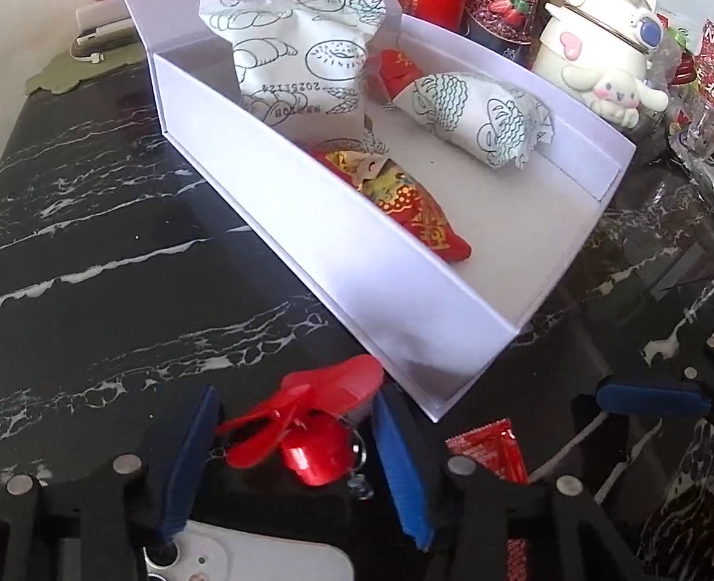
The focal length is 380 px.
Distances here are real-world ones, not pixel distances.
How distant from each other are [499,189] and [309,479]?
0.191 m

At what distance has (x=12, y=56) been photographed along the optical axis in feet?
0.827

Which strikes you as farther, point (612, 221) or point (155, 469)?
point (612, 221)

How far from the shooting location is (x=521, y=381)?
0.146 meters

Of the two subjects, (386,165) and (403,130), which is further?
(403,130)

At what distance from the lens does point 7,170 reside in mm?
171

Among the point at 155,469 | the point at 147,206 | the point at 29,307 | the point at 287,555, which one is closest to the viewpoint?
the point at 155,469

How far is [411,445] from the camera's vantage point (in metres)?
0.088

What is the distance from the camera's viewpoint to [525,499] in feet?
0.233

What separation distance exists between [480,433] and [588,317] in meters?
0.098

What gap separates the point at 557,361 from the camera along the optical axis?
15.5cm

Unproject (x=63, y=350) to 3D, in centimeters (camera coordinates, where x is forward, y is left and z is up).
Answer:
(11.7, 11.6, -2.5)

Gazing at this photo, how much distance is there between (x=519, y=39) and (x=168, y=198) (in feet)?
1.290

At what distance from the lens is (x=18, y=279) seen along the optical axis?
129 millimetres

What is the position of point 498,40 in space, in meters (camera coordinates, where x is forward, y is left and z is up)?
(0.332, -0.168, 0.271)

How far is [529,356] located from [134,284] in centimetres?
17.4

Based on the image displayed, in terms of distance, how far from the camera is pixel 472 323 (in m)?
0.093

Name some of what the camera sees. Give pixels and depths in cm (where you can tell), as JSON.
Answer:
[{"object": "cream cartoon bottle", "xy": [597, 31]}, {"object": "black marble table", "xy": [92, 241], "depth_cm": 14.9}, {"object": "white lidded box", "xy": [431, 340], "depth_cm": 11.0}, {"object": "red keychain toy", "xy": [308, 432], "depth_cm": 10.1}]
